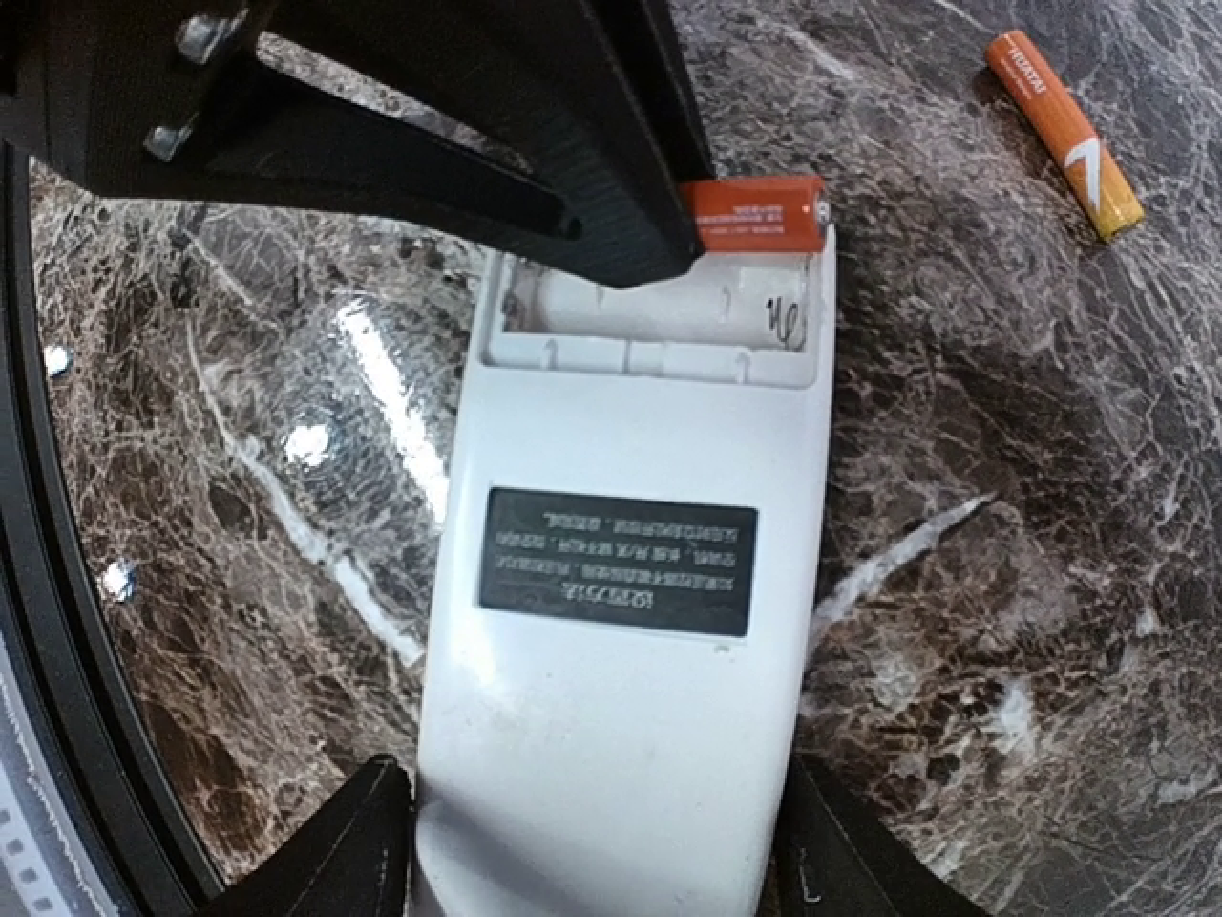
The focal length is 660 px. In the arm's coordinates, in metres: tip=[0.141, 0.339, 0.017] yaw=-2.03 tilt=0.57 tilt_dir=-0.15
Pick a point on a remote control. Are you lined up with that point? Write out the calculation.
Remote control: pixel (621, 709)
Spot straight below the gripper: (595, 792)
Gap right in the image ≈ 0.006 m
Gap up in the image ≈ 0.017 m
Image right, in the arm's axes = (cos(yaw), sin(yaw)) = (cos(-2.03), sin(-2.03)) = (-0.443, -0.896)
Image up, in the arm's axes = (-sin(yaw), cos(yaw)) = (0.896, -0.443)
Move = gap right * image right + gap up * image up = 0.006 * (-0.443, -0.896) + 0.017 * (0.896, -0.443) = (0.013, -0.013) m
Goal = tip + move = (0.141, 0.339) + (0.013, -0.013) = (0.154, 0.326) m
Length of the move = sqrt(0.013^2 + (-0.013)^2) = 0.018 m
Lined up (within 0.02 m)? 0.018 < 0.02, so yes
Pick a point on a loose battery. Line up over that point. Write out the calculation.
Loose battery: pixel (1064, 134)
Spot straight below the gripper: (595, 792)
Gap right in the image ≈ 0.086 m
Gap up in the image ≈ 0.108 m
Image right, in the arm's axes = (cos(yaw), sin(yaw)) = (cos(-2.03), sin(-2.03)) = (-0.443, -0.896)
Image up, in the arm's axes = (-sin(yaw), cos(yaw)) = (0.896, -0.443)
Move = gap right * image right + gap up * image up = 0.086 * (-0.443, -0.896) + 0.108 * (0.896, -0.443) = (0.059, -0.125) m
Goal = tip + move = (0.141, 0.339) + (0.059, -0.125) = (0.200, 0.214) m
Length of the move = sqrt(0.059^2 + (-0.125)^2) = 0.138 m
Lined up already (within 0.02 m)? 0.138 >= 0.02, so no
